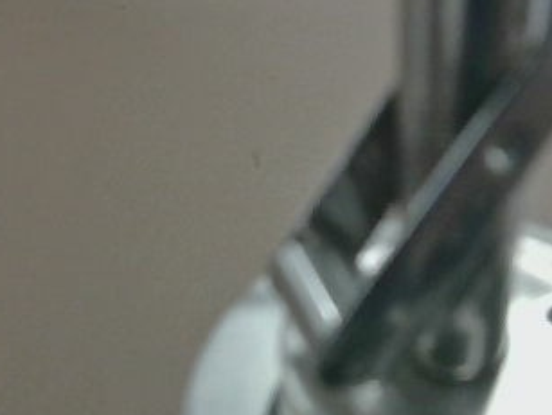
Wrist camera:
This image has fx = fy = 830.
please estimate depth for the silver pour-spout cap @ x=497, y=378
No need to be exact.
It's about 16 cm away.
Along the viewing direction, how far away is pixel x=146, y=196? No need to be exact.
Maybe 39 cm.
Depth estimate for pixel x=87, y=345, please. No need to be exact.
32 cm from the camera.
